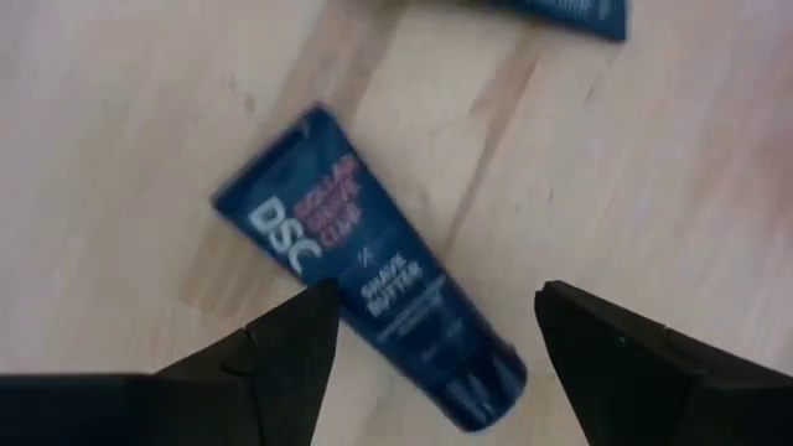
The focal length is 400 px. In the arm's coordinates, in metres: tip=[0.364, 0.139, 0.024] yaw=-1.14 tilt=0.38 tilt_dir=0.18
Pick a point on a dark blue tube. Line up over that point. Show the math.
Dark blue tube: at (371, 279)
Going straight down, the gripper lands at: (434, 291)
Offset right in the picture: about -0.017 m
Offset up in the picture: about 0.003 m
Picture right, in the arm's axes = (cos(yaw), sin(yaw)) = (cos(-1.14), sin(-1.14)) = (0.418, -0.909)
Picture up, in the arm's axes = (-sin(yaw), cos(yaw)) = (0.909, 0.418)
Move = offset right * picture right + offset up * picture up = -0.017 * (0.418, -0.909) + 0.003 * (0.909, 0.418) = (-0.004, 0.017) m
New position = tip + move = (0.364, 0.139) + (-0.004, 0.017) = (0.360, 0.156) m
Length of the move = sqrt((-0.004)^2 + 0.017^2) = 0.017 m
Already lined up (within 0.02 m)? 0.017 < 0.02, so yes
